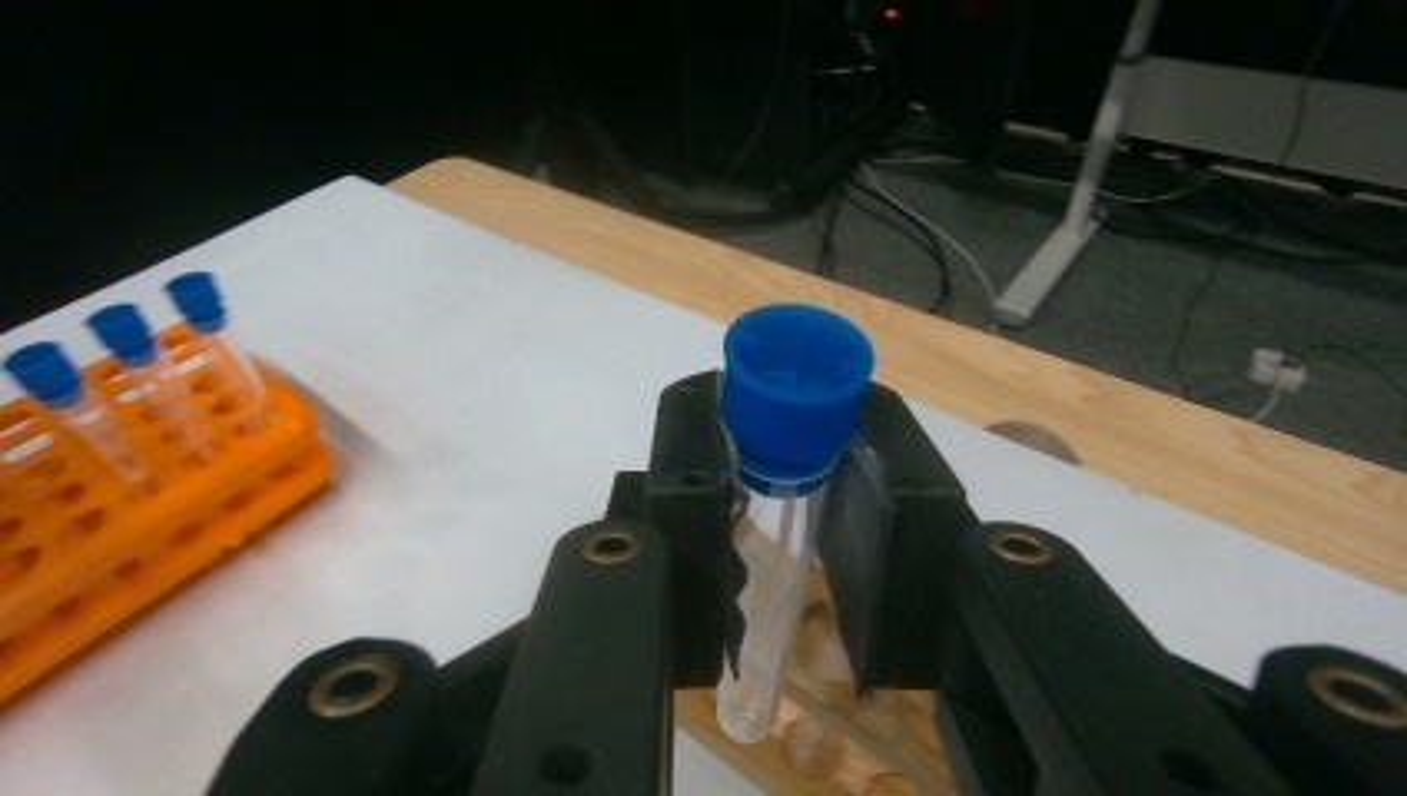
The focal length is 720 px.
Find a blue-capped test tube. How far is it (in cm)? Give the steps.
Pixel: (154, 386)
Endpoints: (100, 309), (197, 459)
Apparent size = sqrt((197 - 100)^2 + (459 - 309)^2) = 179 px
Physical size: about 7.0 cm
Depth = focal length * physical size / apparent size = 720 * 7.0 / 179 = 28.2 cm
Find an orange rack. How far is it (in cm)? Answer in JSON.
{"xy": [104, 545], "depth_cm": 26.4}
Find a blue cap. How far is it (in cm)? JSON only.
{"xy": [121, 323], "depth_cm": 25.1}
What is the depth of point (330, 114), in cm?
120.7
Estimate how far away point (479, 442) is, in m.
0.359
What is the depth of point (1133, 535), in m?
0.298
